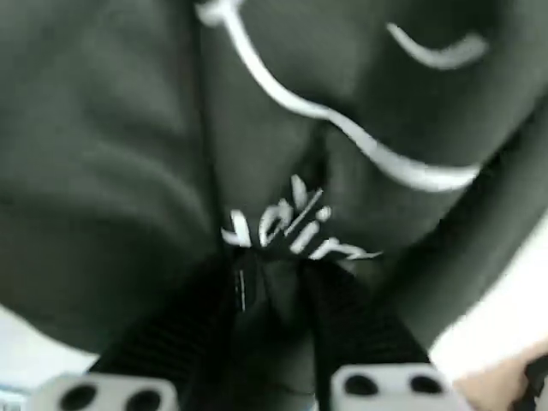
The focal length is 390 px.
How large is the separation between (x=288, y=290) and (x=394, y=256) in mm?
37

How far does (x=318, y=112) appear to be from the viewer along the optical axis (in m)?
0.106

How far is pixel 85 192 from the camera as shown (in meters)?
0.107

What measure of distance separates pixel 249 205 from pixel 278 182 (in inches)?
0.44

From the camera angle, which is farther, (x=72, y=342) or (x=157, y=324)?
(x=72, y=342)

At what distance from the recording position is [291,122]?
0.106 metres

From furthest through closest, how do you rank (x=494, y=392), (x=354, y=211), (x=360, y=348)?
1. (x=494, y=392)
2. (x=354, y=211)
3. (x=360, y=348)

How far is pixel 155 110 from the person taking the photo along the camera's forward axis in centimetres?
10.1

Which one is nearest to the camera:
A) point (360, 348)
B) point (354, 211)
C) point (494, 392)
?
point (360, 348)

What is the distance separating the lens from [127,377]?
7.6 centimetres

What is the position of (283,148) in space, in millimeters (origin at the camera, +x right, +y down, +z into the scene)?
(5, -14, 109)

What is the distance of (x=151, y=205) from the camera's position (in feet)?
0.367

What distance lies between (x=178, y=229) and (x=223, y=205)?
0.015 metres

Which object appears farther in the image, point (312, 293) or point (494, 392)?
point (494, 392)

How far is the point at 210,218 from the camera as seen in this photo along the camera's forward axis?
0.117 meters

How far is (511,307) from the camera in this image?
14.9 centimetres

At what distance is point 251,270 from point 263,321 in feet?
0.063

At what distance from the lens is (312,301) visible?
0.103m

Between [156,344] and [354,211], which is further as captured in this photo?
[354,211]

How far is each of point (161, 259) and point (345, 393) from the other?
0.068m

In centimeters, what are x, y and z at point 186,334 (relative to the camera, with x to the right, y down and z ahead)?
(-1.8, 3.1, 9.1)

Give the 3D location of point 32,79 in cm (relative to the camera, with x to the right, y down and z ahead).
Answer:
(-5.5, -2.9, 9.3)

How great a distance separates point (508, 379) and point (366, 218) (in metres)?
0.122
